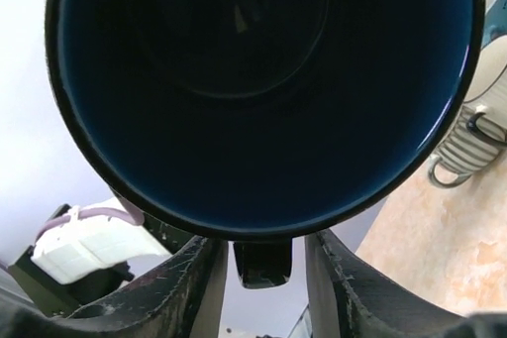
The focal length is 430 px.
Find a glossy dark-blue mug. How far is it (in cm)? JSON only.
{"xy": [263, 51], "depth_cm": 14.1}
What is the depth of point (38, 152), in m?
0.805
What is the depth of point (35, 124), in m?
0.797
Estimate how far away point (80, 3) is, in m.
0.083
